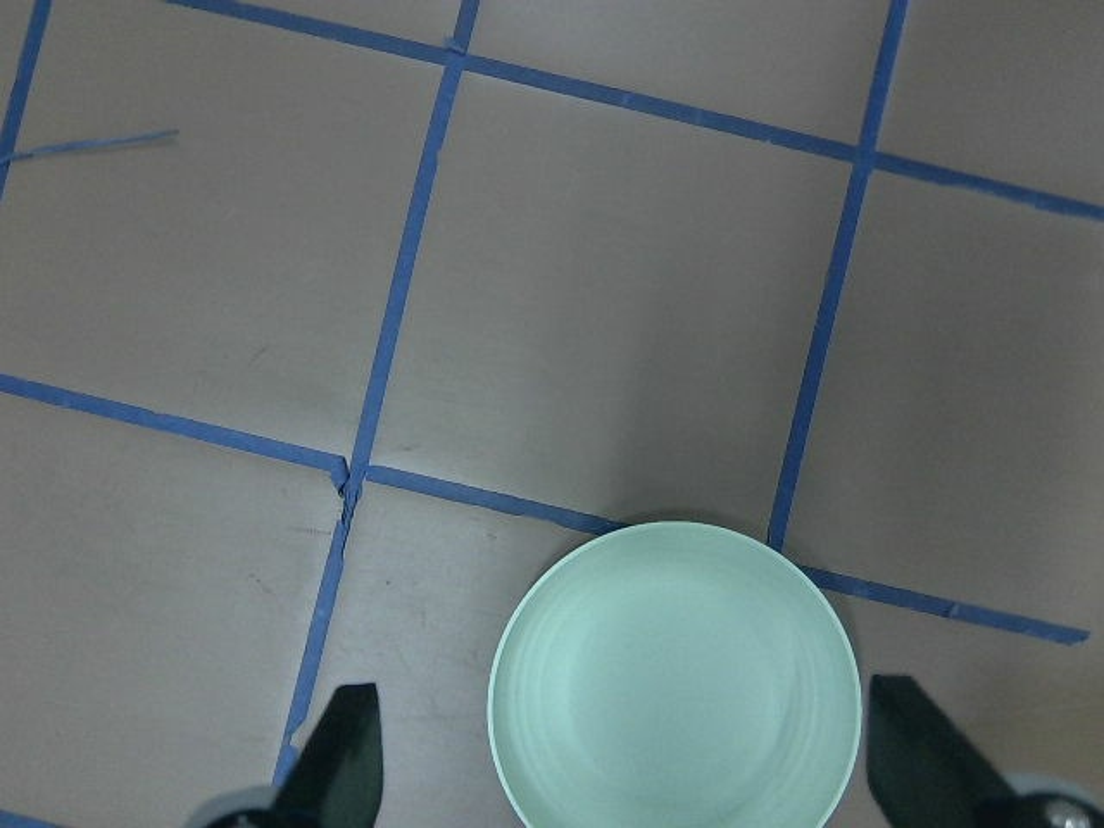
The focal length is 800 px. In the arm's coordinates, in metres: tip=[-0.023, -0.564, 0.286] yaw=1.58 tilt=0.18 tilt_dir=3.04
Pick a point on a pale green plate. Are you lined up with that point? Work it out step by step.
Pale green plate: at (677, 677)
Going straight down, the gripper lands at: (576, 558)
Error right in the image: about 0.055 m
Error up in the image: about -0.070 m
Image right, in the arm's axes = (cos(yaw), sin(yaw)) = (cos(1.58), sin(1.58)) = (-0.009, 1.000)
Image up, in the arm's axes = (-sin(yaw), cos(yaw)) = (-1.000, -0.009)
Move = error right * image right + error up * image up = 0.055 * (-0.009, 1.000) + (-0.070) * (-1.000, -0.009) = (0.070, 0.056) m
New position = tip + move = (-0.023, -0.564) + (0.070, 0.056) = (0.047, -0.508) m
Length of the move = sqrt(0.070^2 + 0.056^2) = 0.090 m
Lined up (within 0.02 m)? 0.090 >= 0.02, so no
